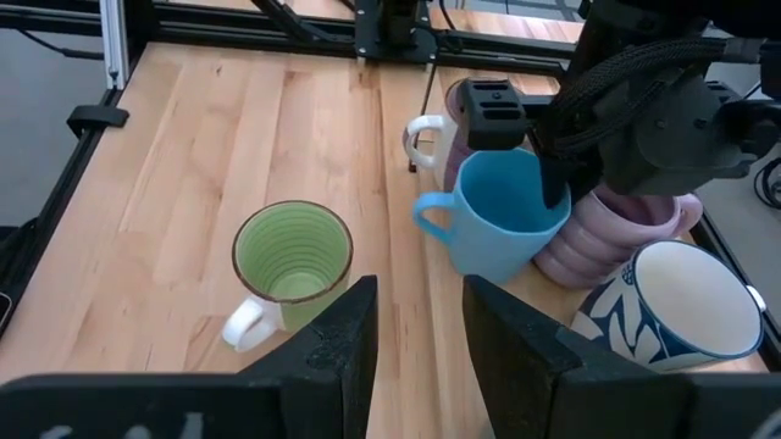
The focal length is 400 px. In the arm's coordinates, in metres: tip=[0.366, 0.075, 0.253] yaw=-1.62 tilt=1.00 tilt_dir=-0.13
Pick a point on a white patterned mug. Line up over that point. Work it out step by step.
White patterned mug: at (665, 306)
Where the gripper would land: (361, 434)
Offset right in the picture ≈ 0.188 m
Offset up in the picture ≈ 0.058 m
Picture right, in the arm's axes = (cos(yaw), sin(yaw)) = (cos(-1.62), sin(-1.62)) = (-0.049, -0.999)
Picture up, in the arm's axes = (-sin(yaw), cos(yaw)) = (0.999, -0.049)
Move = offset right × picture right + offset up × picture up = 0.188 × (-0.049, -0.999) + 0.058 × (0.999, -0.049) = (0.049, -0.191) m
New position = tip + move = (0.366, 0.075) + (0.049, -0.191) = (0.415, -0.116) m
Length of the move = √(0.049² + (-0.191)²) = 0.197 m
Already lined up (within 0.02 m)? 0.197 ≥ 0.02, so no
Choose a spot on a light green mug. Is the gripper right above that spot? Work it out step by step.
Light green mug: at (291, 261)
Where the gripper would land: (361, 434)
Offset right in the picture ≈ -0.073 m
Offset up in the picture ≈ 0.137 m
Picture right, in the arm's axes = (cos(yaw), sin(yaw)) = (cos(-1.62), sin(-1.62)) = (-0.049, -0.999)
Picture up, in the arm's axes = (-sin(yaw), cos(yaw)) = (0.999, -0.049)
Move = offset right × picture right + offset up × picture up = -0.073 × (-0.049, -0.999) + 0.137 × (0.999, -0.049) = (0.140, 0.066) m
New position = tip + move = (0.366, 0.075) + (0.140, 0.066) = (0.506, 0.141) m
Length of the move = √(0.140² + 0.066²) = 0.155 m
Lined up (within 0.02 m)? 0.155 ≥ 0.02, so no
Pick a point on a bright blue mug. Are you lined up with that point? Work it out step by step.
Bright blue mug: at (494, 228)
Where the gripper would land: (361, 434)
Offset right in the picture ≈ 0.086 m
Offset up in the picture ≈ 0.120 m
Picture right, in the arm's axes = (cos(yaw), sin(yaw)) = (cos(-1.62), sin(-1.62)) = (-0.049, -0.999)
Picture up, in the arm's axes = (-sin(yaw), cos(yaw)) = (0.999, -0.049)
Move = offset right × picture right + offset up × picture up = 0.086 × (-0.049, -0.999) + 0.120 × (0.999, -0.049) = (0.116, -0.092) m
New position = tip + move = (0.366, 0.075) + (0.116, -0.092) = (0.482, -0.017) m
Length of the move = √(0.116² + (-0.092)²) = 0.148 m
Lined up (within 0.02 m)? 0.148 ≥ 0.02, so no
